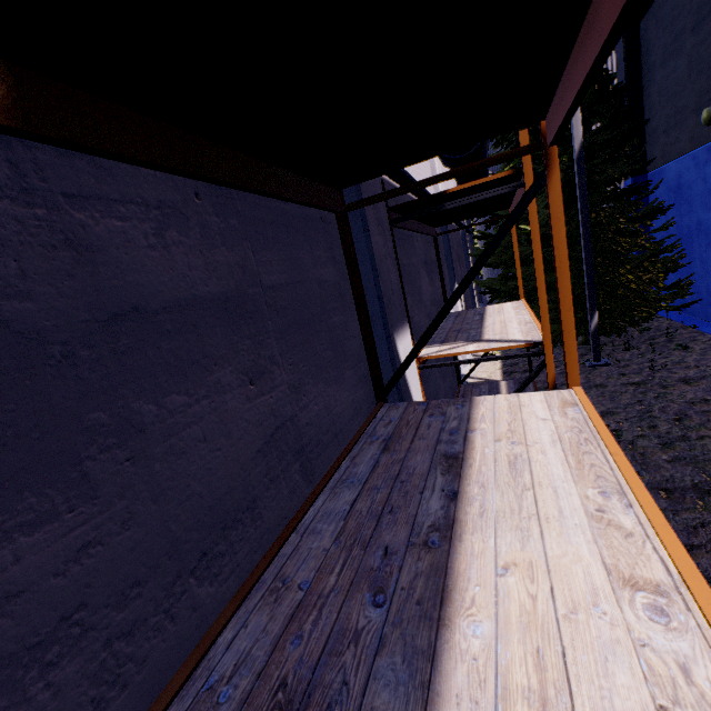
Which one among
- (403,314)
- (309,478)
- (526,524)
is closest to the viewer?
(526,524)

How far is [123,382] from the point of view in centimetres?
140

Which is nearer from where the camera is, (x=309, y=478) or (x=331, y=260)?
(x=309, y=478)

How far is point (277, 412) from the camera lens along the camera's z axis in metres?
2.27

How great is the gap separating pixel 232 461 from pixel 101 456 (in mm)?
671

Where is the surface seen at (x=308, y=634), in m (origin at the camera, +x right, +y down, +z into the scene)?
(-0.19, 1.11, 1.42)

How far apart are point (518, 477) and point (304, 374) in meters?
1.55

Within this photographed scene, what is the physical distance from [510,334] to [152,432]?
17.1ft

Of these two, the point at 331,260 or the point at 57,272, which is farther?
the point at 331,260

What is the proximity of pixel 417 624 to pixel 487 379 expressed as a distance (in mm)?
9700

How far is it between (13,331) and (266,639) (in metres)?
1.45

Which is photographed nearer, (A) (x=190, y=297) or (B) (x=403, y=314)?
(A) (x=190, y=297)

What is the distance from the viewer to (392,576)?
1.60 meters

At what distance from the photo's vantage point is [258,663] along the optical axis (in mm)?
1348

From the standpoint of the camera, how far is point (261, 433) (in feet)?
6.92

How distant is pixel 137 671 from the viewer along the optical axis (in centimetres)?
131

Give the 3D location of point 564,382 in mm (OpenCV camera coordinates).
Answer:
(5237, 681, 8891)

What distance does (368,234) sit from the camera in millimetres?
3801

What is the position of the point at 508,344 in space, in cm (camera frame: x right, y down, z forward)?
(214, -15, 497)

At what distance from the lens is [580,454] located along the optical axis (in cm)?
216

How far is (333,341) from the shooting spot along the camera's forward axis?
3154 mm

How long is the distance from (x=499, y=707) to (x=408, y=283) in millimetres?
5518

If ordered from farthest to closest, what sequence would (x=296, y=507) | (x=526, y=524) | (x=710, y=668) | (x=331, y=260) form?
(x=331, y=260)
(x=296, y=507)
(x=526, y=524)
(x=710, y=668)
